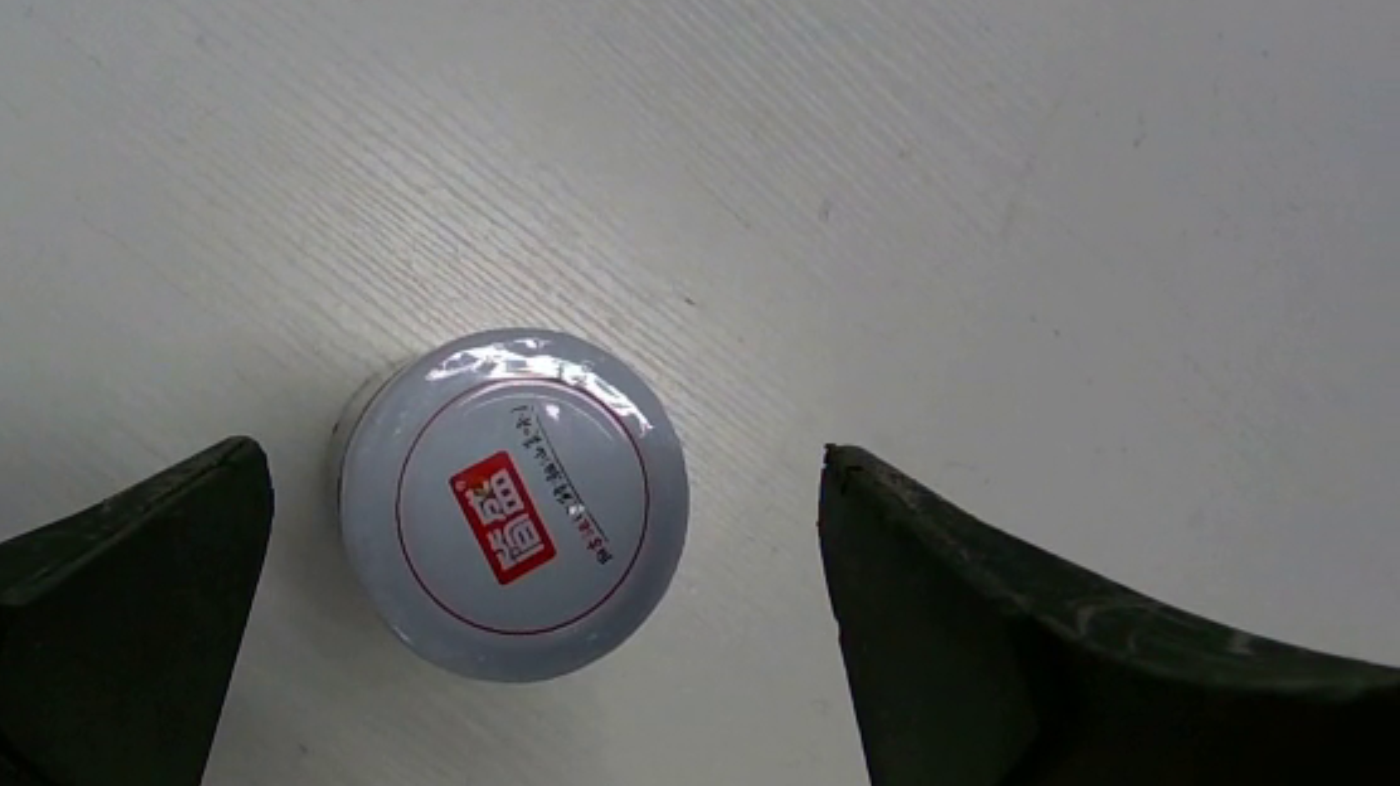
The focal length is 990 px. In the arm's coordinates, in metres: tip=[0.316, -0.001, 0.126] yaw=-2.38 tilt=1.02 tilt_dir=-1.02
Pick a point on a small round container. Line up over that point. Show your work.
Small round container: at (512, 482)
Spot straight below the gripper: (510, 461)
Error right in the picture ~ 0.001 m
Error up in the picture ~ -0.004 m
Picture right, in the arm's axes = (cos(yaw), sin(yaw)) = (cos(-2.38), sin(-2.38)) = (-0.724, -0.690)
Picture up, in the arm's axes = (-sin(yaw), cos(yaw)) = (0.690, -0.724)
Move = error right * picture right + error up * picture up = 0.001 * (-0.724, -0.690) + (-0.004) * (0.690, -0.724) = (-0.003, 0.002) m
New position = tip + move = (0.316, -0.001) + (-0.003, 0.002) = (0.313, 0.001) m
Length of the move = sqrt((-0.003)**2 + 0.002**2) = 0.004 m
Lined up already (within 0.02 m)? 0.004 < 0.02, so yes
